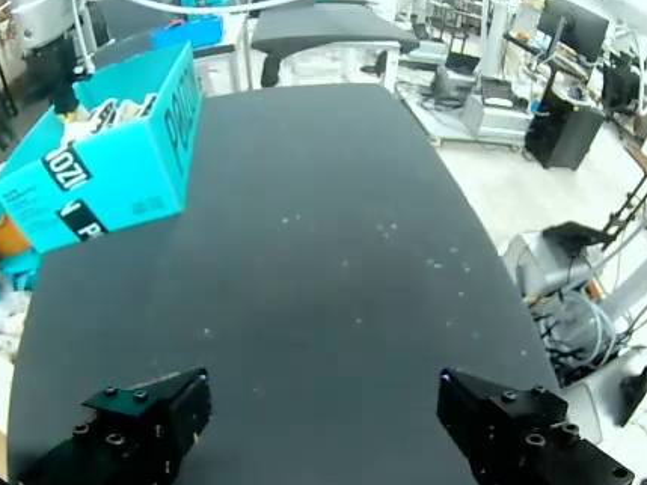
Input: Which sits in front relative to the camera, the spot at pixel x=291, y=470 or the spot at pixel x=282, y=256?
Output: The spot at pixel x=291, y=470.
Input: need distance the spot at pixel x=94, y=265 to the spot at pixel x=86, y=196
(in mm)
Output: Around 98 mm.
Input: depth from camera for the spot at pixel x=94, y=265
(in mm)
Output: Around 362 mm.
Input: Determine the distance from the spot at pixel x=181, y=303 to the spot at pixel x=61, y=255. (in mm)
Output: Around 258 mm.
Input: Estimate the true distance between the spot at pixel x=211, y=259 and the spot at pixel x=282, y=256. (in mm)
Output: Around 87 mm.
Input: I'd like the distance from the camera to the spot at pixel x=86, y=196. (in mm)
Output: Around 334 mm.
Input: Need depth of the spot at pixel x=211, y=259 from the camera. (in mm)
Output: Around 370 mm.
